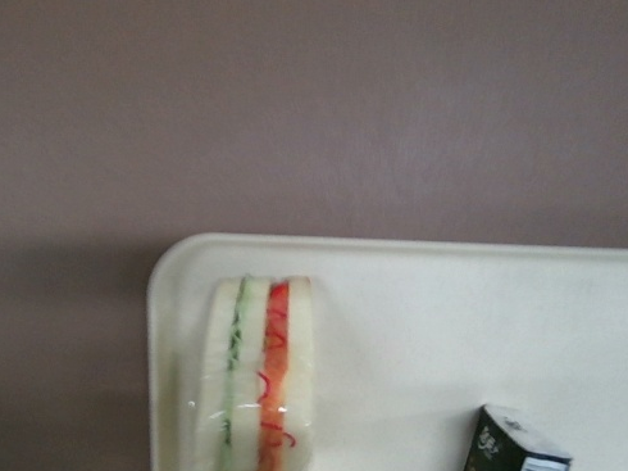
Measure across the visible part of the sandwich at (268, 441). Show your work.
True span ≈ 4.8 cm
Edge pixels: (199, 440), (310, 443)
Apparent span = √((310 − 199)² + (443 − 440)²) = 111 px
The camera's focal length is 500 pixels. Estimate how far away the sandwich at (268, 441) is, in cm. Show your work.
Distance = focal length × true span ÷ apparent span = 500 × 4.8 ÷ 111 = 21.6 cm
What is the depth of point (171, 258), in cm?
26.4
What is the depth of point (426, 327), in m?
0.273
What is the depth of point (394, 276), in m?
0.267
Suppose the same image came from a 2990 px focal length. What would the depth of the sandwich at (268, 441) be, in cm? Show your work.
Distance = focal length × true span ÷ apparent span = 2990 × 4.8 ÷ 111 = 129.3 cm
